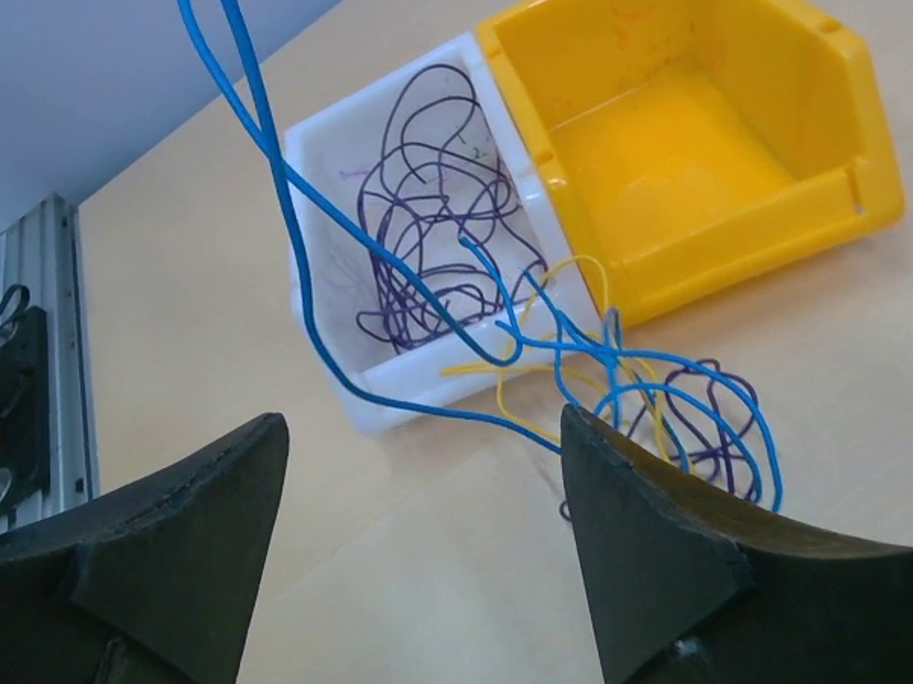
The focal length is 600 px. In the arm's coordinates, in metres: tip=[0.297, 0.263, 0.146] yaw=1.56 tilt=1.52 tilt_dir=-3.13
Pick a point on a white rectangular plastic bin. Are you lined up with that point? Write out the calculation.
White rectangular plastic bin: at (330, 146)
Where the gripper would land, going straight down: (550, 561)
Gap right in the picture ≈ -0.083 m
Gap up in the picture ≈ 0.221 m
Picture right, in the arm's axes = (cos(yaw), sin(yaw)) = (cos(1.56), sin(1.56)) = (0.011, 1.000)
Picture up, in the arm's axes = (-sin(yaw), cos(yaw)) = (-1.000, 0.011)
Move = gap right × picture right + gap up × picture up = -0.083 × (0.011, 1.000) + 0.221 × (-1.000, 0.011) = (-0.222, -0.081) m
New position = tip + move = (0.297, 0.263) + (-0.222, -0.081) = (0.075, 0.182) m
Distance to move = √((-0.222)² + (-0.081)²) = 0.236 m
Lined up (within 0.02 m)? 0.236 ≥ 0.02, so no
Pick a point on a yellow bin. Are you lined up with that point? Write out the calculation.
Yellow bin: at (699, 116)
Where the gripper would land, going straight down: (550, 561)
Gap right in the picture ≈ 0.113 m
Gap up in the picture ≈ 0.218 m
Picture right, in the arm's axes = (cos(yaw), sin(yaw)) = (cos(1.56), sin(1.56)) = (0.011, 1.000)
Picture up, in the arm's axes = (-sin(yaw), cos(yaw)) = (-1.000, 0.011)
Move = gap right × picture right + gap up × picture up = 0.113 × (0.011, 1.000) + 0.218 × (-1.000, 0.011) = (-0.217, 0.115) m
New position = tip + move = (0.297, 0.263) + (-0.217, 0.115) = (0.080, 0.378) m
Distance to move = √((-0.217)² + 0.115²) = 0.246 m
Lined up (within 0.02 m)? 0.246 ≥ 0.02, so no
